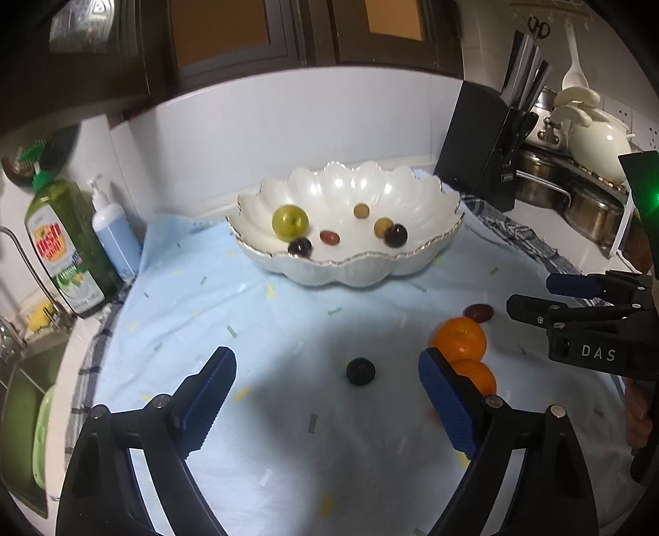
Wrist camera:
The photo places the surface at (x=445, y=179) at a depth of 0.440 m.
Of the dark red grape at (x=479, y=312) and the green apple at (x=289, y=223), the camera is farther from the green apple.
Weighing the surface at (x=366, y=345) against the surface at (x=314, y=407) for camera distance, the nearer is the surface at (x=314, y=407).
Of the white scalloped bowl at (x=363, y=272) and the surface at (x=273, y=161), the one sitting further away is the surface at (x=273, y=161).
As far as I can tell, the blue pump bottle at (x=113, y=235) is 0.272 m from the camera.
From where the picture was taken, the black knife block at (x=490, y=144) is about 0.299 m away.
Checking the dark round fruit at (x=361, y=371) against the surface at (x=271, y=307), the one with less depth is the dark round fruit at (x=361, y=371).
